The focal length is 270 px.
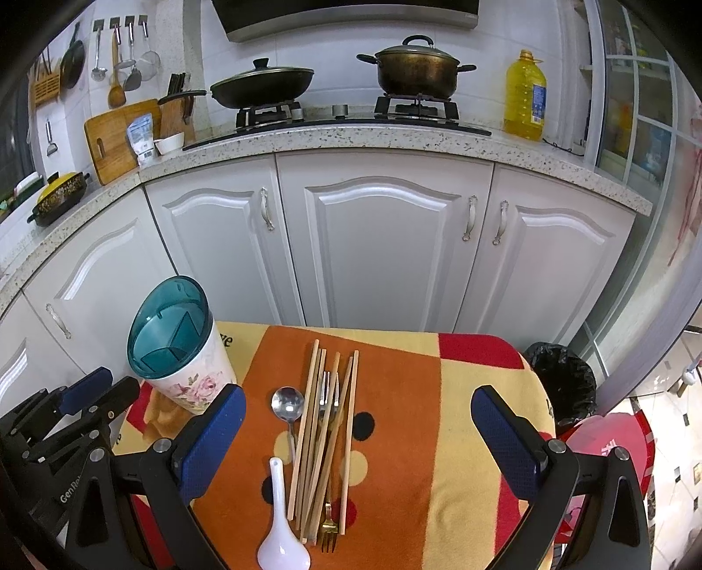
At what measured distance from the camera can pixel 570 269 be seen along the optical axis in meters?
0.528

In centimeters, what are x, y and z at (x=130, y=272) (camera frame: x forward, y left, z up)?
(56.9, 63.7, 11.0)

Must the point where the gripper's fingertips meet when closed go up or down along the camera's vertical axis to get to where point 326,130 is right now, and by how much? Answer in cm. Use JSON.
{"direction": "up", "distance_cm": 36.5}

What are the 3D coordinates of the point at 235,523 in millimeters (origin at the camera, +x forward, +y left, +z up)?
(203, 127, -229)

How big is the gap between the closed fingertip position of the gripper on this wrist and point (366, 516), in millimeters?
193

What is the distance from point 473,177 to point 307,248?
41.1 centimetres

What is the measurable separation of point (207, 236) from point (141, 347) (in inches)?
19.64

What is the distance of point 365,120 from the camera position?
445mm

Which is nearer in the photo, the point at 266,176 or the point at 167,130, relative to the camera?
the point at 266,176

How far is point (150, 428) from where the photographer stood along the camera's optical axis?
0.276m

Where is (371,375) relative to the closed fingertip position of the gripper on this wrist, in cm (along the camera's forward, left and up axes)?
(21.6, -2.1, -4.7)

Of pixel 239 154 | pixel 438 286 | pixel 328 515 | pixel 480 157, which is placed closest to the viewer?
pixel 328 515

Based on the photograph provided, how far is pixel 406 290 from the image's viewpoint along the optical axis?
680 mm

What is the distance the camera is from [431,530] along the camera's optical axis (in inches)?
7.81

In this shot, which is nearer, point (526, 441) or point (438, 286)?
point (526, 441)

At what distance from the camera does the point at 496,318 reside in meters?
0.688

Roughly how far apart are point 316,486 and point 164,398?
0.259 metres

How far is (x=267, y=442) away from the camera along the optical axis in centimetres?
27.9

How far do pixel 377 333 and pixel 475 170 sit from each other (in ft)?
1.201

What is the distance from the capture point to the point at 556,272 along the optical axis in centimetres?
54.4

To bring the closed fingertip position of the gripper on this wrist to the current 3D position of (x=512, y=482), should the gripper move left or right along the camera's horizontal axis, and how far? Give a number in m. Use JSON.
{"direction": "right", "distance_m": 0.052}

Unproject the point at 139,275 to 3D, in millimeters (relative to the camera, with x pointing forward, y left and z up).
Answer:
(606, 633, 105)

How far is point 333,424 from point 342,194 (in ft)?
1.449

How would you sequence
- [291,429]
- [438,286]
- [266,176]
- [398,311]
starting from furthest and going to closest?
[398,311] > [438,286] > [266,176] > [291,429]

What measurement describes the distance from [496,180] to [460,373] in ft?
1.255

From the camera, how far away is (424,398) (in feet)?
1.033
